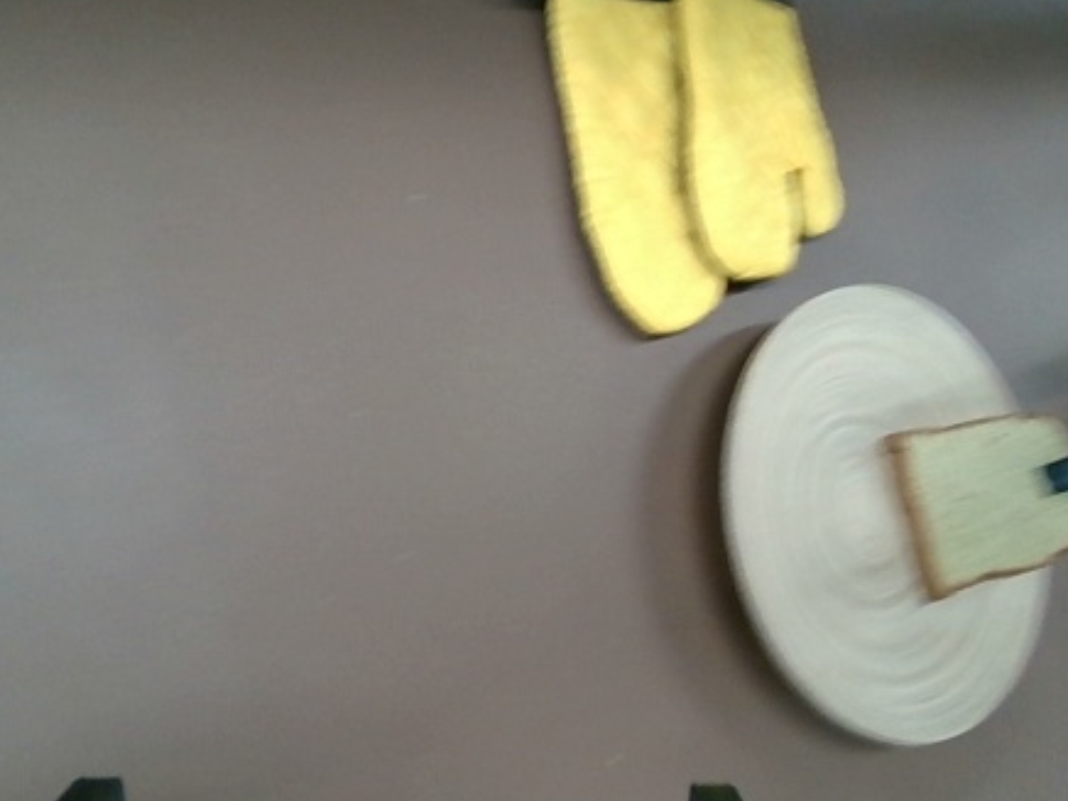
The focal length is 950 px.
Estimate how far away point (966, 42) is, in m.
0.834
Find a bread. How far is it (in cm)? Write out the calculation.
Pixel: (988, 518)
Edge pixels: (977, 423), (1015, 572)
Size in the image = √((1015 - 977)² + (572 - 423)²) = 154 px
True size ≈ 10.9 cm
Distance = focal length · true size / size in the image = 950 · 10.9 / 154 = 67.2 cm
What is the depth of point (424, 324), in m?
0.514
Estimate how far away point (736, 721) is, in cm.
57.4
